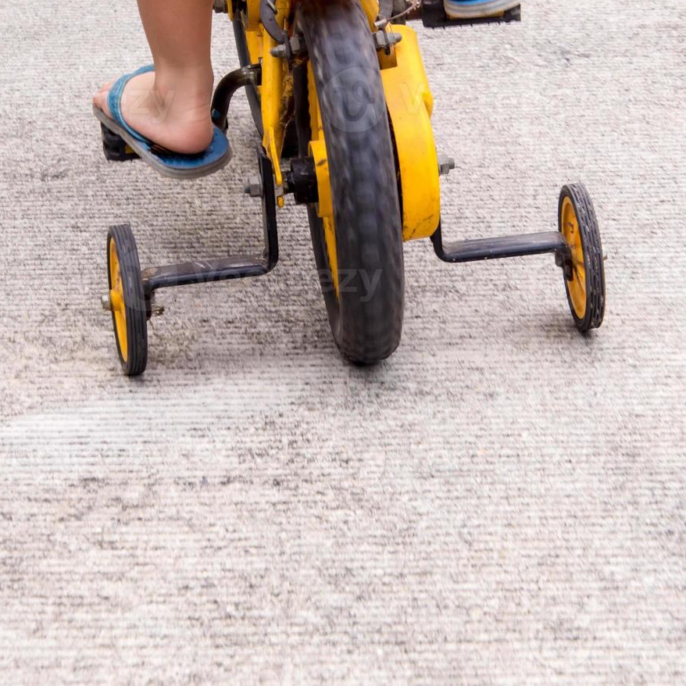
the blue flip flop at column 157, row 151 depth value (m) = 1.322
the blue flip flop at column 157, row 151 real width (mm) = 81
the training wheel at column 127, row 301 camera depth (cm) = 117.7
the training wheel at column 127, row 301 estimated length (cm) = 11.2
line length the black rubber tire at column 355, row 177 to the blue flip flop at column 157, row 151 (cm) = 28.1
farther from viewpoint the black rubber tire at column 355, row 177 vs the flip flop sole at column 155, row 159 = flip flop sole
